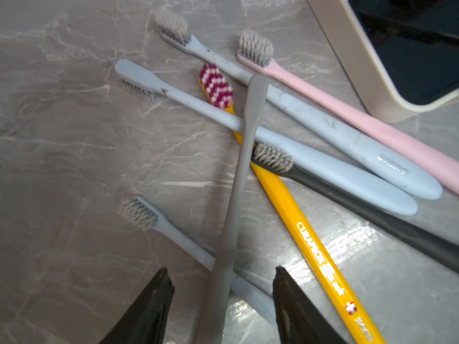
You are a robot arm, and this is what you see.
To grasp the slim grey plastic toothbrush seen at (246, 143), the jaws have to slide right.
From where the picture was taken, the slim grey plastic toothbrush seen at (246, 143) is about 0.100 metres away.
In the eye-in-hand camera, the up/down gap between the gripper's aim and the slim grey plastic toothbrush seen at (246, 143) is 0.053 metres up.
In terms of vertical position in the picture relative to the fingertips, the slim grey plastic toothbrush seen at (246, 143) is further up.
